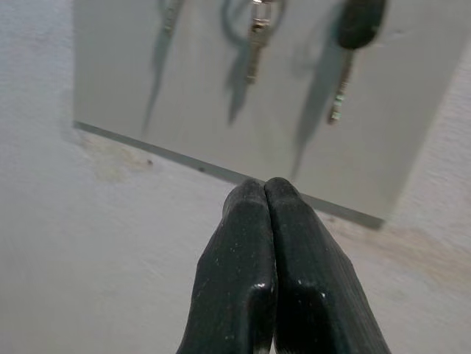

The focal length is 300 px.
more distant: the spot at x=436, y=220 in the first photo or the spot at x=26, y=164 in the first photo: The spot at x=26, y=164 in the first photo.
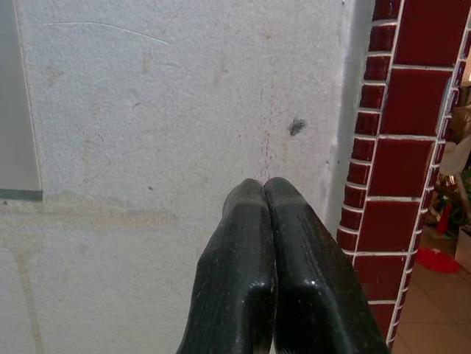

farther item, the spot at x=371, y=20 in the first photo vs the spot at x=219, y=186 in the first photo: The spot at x=219, y=186 in the first photo.
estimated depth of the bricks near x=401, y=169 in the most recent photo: 0.240 m.
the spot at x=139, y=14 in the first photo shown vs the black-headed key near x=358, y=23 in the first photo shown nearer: The black-headed key near x=358, y=23 in the first photo shown.
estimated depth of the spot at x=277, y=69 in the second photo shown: 0.233 m.
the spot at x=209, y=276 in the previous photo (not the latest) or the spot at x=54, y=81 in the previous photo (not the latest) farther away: The spot at x=54, y=81 in the previous photo (not the latest).
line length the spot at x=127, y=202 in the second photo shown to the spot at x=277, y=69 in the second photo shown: 0.172 m.
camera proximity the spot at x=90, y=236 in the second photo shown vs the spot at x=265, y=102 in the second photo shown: The spot at x=265, y=102 in the second photo shown.
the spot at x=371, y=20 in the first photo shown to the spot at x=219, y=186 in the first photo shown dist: 0.157 m.
